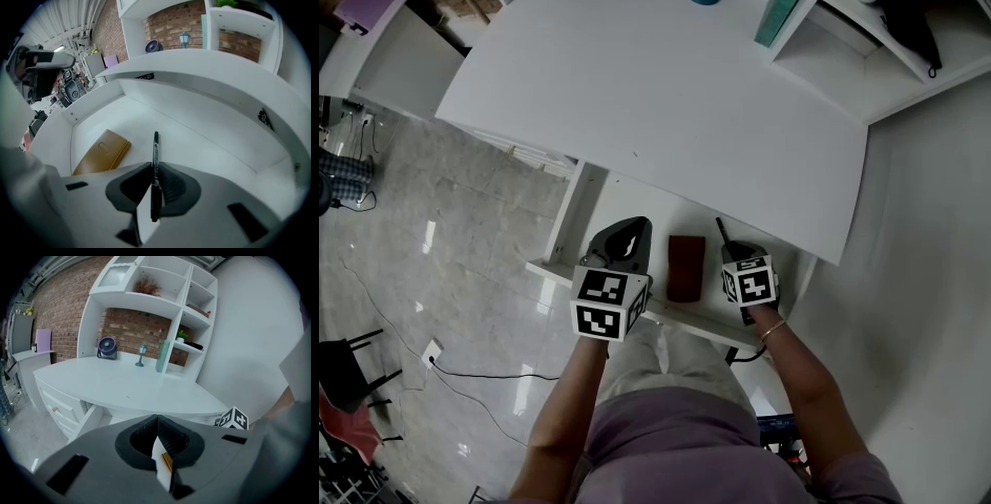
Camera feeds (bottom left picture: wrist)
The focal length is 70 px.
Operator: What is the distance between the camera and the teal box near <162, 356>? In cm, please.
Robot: Close to 52.1 cm.
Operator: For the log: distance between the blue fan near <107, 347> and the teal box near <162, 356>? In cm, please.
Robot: Looks like 46.8 cm.
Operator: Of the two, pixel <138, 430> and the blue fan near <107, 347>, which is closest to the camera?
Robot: Pixel <138, 430> is in front.
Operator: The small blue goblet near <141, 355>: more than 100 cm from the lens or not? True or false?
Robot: False
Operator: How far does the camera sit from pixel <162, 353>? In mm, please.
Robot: The depth is 517 mm.
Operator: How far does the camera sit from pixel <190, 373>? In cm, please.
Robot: It's 63.3 cm away.
